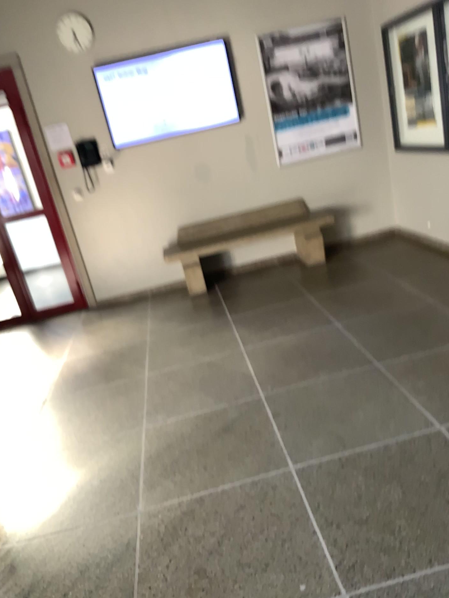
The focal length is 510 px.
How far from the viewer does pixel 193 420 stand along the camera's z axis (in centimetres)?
278

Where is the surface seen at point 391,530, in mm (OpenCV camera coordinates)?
(589, 816, 1810)

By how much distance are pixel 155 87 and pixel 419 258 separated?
287cm

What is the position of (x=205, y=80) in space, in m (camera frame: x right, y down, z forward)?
(-0.18, -2.07, 4.85)

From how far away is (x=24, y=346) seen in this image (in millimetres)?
4634

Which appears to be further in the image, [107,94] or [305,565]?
[107,94]

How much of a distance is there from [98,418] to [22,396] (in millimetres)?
852

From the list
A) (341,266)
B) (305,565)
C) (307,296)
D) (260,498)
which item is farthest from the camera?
(341,266)

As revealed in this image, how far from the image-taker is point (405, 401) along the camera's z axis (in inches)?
99.0

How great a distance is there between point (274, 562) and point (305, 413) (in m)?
0.90

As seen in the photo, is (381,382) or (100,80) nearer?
(381,382)

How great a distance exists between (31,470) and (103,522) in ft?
2.27

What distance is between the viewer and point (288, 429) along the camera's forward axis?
2.50m

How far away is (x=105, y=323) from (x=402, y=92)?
339 cm

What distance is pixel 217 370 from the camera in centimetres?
327

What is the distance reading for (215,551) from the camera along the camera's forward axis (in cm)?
191

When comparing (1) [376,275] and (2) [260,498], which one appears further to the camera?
(1) [376,275]

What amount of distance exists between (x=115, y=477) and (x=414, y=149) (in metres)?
3.77

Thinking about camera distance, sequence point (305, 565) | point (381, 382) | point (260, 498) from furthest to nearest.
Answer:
point (381, 382) > point (260, 498) > point (305, 565)

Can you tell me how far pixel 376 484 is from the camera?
6.66 ft

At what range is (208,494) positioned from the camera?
221 cm

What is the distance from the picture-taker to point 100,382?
3511mm

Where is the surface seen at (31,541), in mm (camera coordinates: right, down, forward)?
(-817, 1030, 2177)
